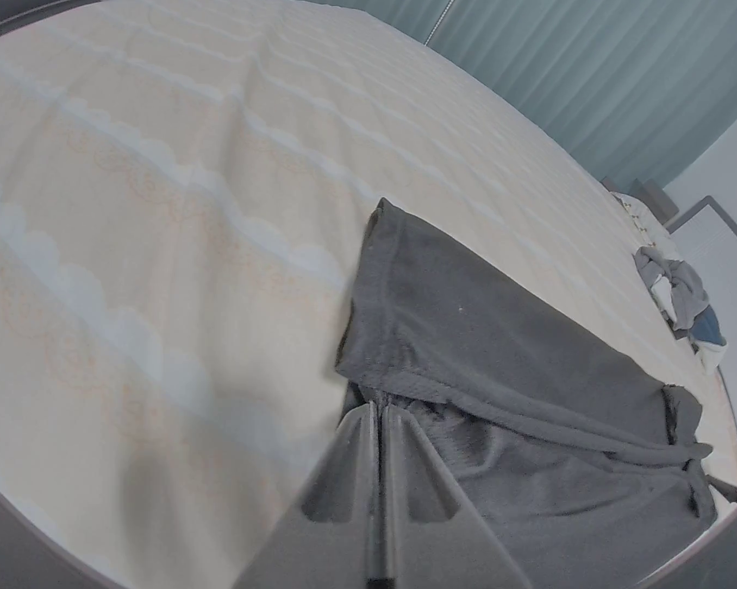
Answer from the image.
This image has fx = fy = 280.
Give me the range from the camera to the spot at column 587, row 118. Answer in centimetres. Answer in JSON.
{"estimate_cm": 108.8}
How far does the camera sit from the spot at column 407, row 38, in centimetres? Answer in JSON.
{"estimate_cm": 74.2}
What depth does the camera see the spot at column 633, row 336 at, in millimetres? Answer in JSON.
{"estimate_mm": 279}
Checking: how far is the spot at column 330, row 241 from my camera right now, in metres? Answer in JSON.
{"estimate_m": 0.144}
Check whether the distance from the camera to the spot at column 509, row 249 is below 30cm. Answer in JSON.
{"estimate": true}
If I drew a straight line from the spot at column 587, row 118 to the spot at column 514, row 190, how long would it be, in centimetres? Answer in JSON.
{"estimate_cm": 148.9}
